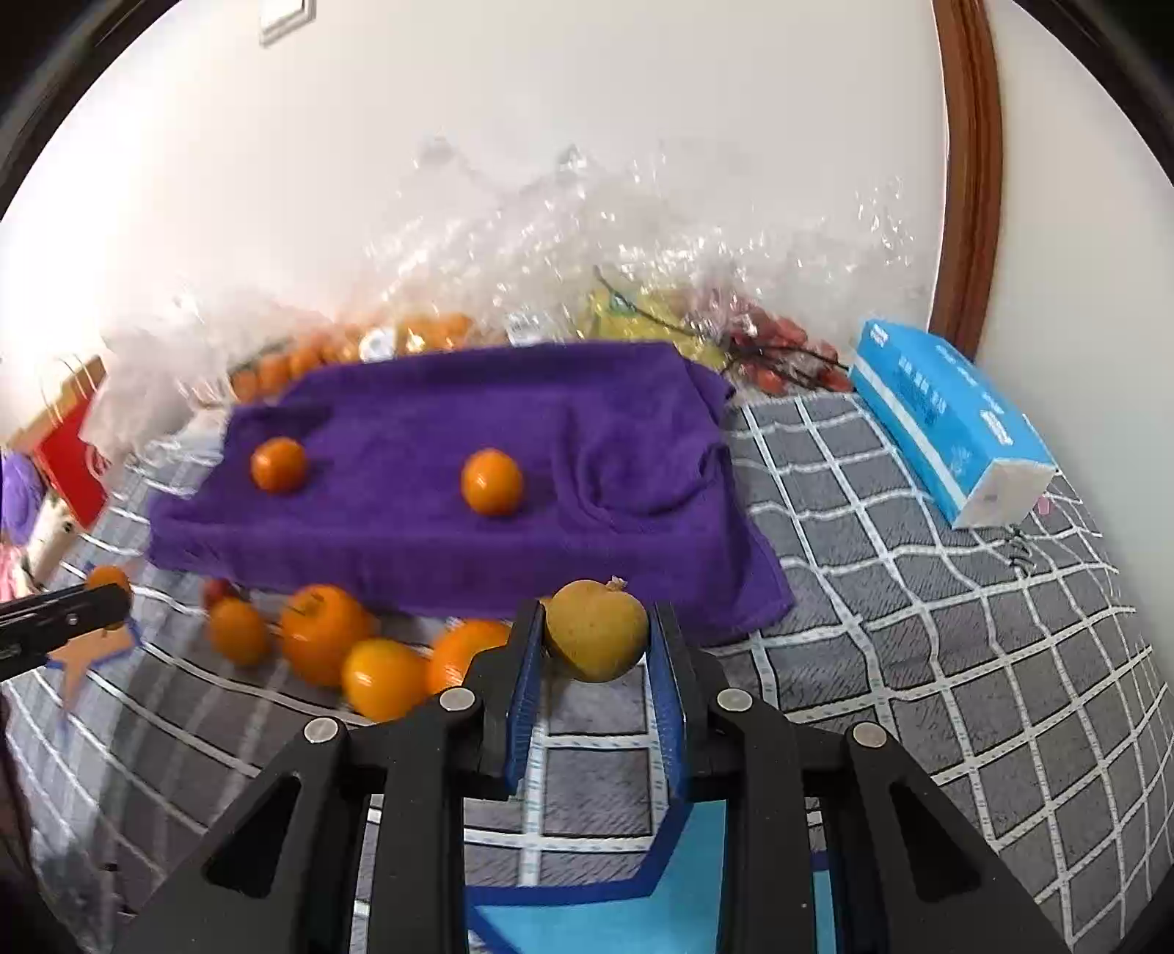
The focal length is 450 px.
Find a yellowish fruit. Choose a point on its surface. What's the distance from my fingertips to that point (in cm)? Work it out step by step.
Where the fingertips would meet: pixel (599, 624), depth ≈ 12.9 cm
Yellowish fruit: pixel (596, 638), depth ≈ 10.1 cm
Ahead = object depth − fingertip depth = 10.1 − 12.9 = -2.8 cm
Right of the fingertips ≈ -0.1 cm
Down from the fingertips ≈ -0.5 cm
Total distance = √(ahead² + right² + down²) = √((-2.8)² + (-0.1)² + (-0.5)²) = 2.8 cm
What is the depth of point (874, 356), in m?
0.263
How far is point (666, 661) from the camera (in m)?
0.090
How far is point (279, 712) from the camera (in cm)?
14.6
